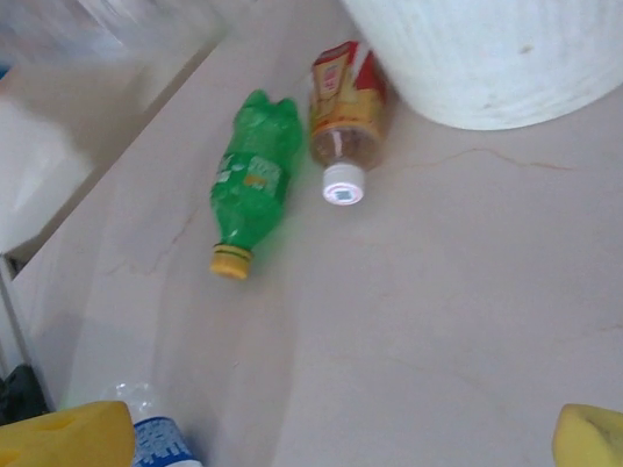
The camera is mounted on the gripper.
The gripper backs away from the green yellow-capped bottle at (x=252, y=175) by moving to the right.
Shifting the red-labelled bottle at (x=345, y=106) onto where the green yellow-capped bottle at (x=252, y=175) is means going, along the camera's axes, 73 mm left, 49 mm down and 18 mm forward.
